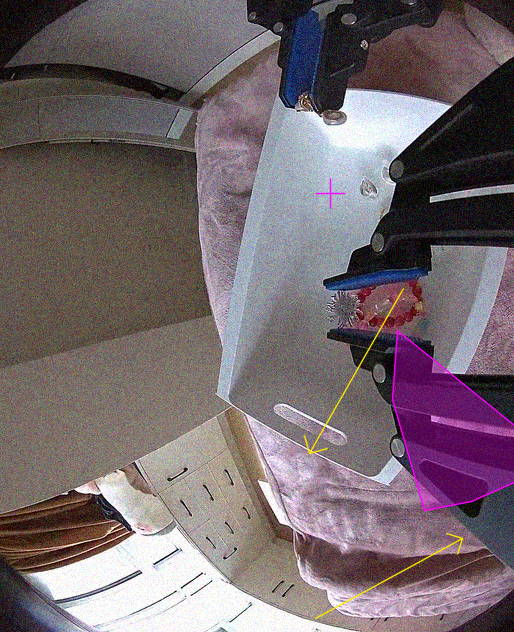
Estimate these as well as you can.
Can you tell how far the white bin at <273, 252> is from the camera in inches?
7.8 inches
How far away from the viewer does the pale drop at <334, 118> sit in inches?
2.8 inches
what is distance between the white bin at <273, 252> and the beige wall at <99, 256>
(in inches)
31.6 inches
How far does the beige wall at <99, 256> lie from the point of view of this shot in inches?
26.9 inches
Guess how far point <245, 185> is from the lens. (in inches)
11.3 inches
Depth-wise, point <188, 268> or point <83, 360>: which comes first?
point <83, 360>
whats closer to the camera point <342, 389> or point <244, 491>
point <342, 389>
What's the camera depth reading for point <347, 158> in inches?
8.3 inches
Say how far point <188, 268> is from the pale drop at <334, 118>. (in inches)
40.2 inches
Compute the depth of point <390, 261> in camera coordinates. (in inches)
3.0 inches
